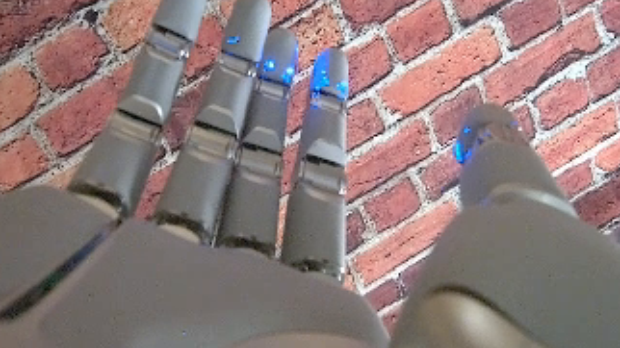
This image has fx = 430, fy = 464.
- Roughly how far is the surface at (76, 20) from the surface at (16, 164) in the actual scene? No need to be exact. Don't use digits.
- Eight inches
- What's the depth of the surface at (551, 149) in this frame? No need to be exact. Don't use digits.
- Twenty-seven inches
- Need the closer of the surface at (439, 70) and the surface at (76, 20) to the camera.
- The surface at (76, 20)
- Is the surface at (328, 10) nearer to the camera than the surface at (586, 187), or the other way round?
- The surface at (328, 10)
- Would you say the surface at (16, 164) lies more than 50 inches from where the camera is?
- No
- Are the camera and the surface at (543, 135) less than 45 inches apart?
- Yes
